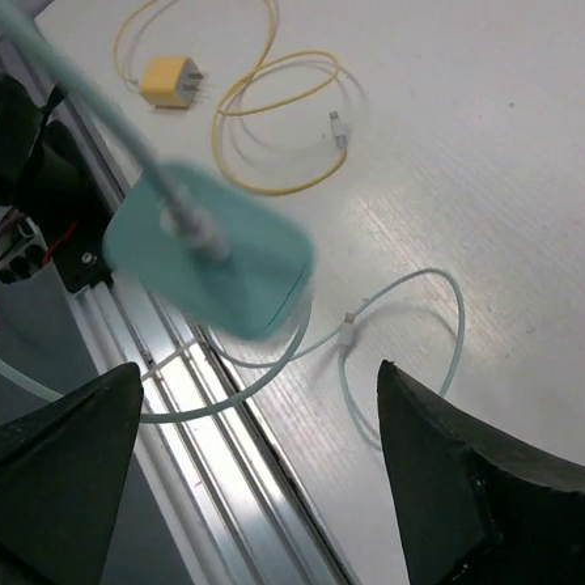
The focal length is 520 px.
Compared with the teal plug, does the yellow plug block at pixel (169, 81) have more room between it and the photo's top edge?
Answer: no
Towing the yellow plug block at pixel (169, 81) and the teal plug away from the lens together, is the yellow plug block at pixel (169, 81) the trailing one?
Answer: no
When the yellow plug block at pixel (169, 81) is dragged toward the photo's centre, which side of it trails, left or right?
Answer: left
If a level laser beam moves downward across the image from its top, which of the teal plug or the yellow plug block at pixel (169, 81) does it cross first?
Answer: the yellow plug block
